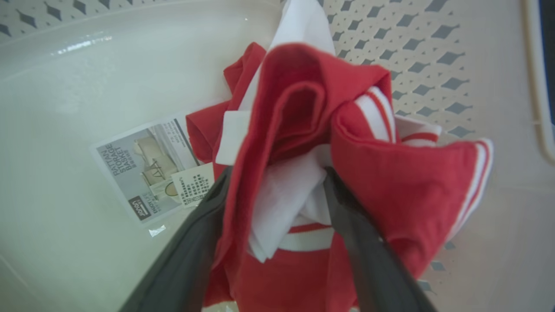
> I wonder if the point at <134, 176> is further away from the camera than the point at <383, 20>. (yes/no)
Yes
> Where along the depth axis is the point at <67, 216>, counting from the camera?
123 mm
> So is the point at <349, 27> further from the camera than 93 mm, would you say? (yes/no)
Yes
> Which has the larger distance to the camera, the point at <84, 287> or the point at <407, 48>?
The point at <84, 287>
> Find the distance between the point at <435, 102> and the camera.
109 mm
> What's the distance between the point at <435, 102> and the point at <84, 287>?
244 mm
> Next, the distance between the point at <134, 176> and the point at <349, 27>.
167 mm
